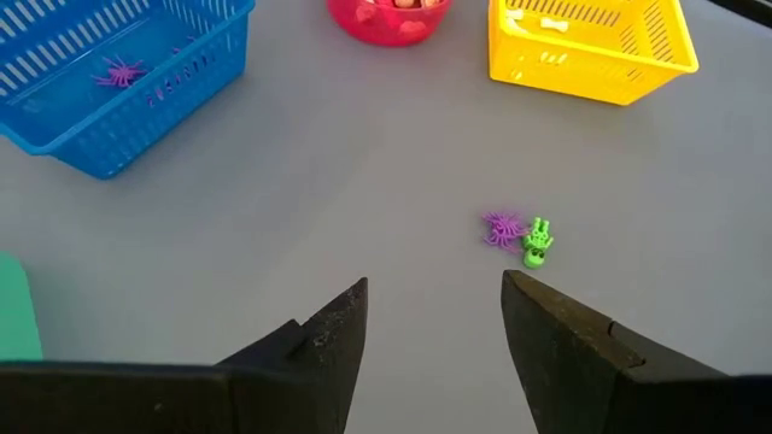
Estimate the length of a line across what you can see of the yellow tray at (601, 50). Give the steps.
Physical span ~ 15.4 cm
Opposite edges: (489, 52), (694, 52)
Span in pixels = 694 - 489 = 205 px
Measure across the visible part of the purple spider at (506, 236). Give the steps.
Physical span ~ 2.5 cm
Opposite edges: (506, 213), (506, 250)
Span in pixels = 250 - 213 = 37 px
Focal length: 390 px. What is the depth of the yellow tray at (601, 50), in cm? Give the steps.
Depth = focal length * physical span / span in pixels = 390 * 15.4 / 205 = 29.3 cm
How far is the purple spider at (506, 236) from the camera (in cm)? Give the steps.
Depth = focal length * physical span / span in pixels = 390 * 2.5 / 37 = 26.4 cm
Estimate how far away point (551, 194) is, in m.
0.29
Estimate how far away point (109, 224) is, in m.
0.23
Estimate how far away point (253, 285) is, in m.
0.23
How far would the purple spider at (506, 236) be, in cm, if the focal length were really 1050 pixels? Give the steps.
Depth = focal length * physical span / span in pixels = 1050 * 2.5 / 37 = 70.9 cm
